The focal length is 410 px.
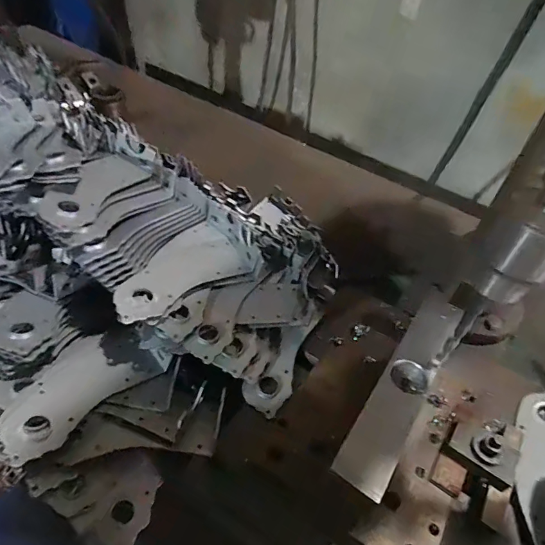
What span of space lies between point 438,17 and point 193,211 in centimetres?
96.6

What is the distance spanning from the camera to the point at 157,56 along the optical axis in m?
1.662

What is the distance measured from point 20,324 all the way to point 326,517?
0.359m

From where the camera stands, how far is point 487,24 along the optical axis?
1.034m

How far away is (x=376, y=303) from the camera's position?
557mm

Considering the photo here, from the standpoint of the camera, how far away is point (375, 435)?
313 millimetres

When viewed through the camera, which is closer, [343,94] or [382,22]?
[382,22]

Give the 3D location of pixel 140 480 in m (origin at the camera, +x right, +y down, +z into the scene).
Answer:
(-0.141, 0.222, 0.434)

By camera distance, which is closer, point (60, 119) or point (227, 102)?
point (60, 119)

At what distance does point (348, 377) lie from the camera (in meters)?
0.447

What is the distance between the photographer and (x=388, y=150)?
1.351 metres

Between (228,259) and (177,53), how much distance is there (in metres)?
1.457

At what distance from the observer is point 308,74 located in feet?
4.282

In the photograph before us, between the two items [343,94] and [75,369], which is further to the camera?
[343,94]

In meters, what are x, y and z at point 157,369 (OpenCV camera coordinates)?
(-0.135, 0.114, 0.478)

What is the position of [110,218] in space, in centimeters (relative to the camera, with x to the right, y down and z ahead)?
(-18.7, -6.2, 46.8)

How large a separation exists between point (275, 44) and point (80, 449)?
126.2cm

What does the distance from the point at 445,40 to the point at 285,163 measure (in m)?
0.599

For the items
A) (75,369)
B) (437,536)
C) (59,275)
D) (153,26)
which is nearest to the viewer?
(437,536)

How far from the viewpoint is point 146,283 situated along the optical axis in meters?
0.442

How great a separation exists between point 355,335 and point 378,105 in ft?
3.434

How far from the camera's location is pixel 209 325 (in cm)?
45.4

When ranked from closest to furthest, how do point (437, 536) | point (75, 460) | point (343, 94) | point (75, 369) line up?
point (437, 536), point (75, 460), point (75, 369), point (343, 94)
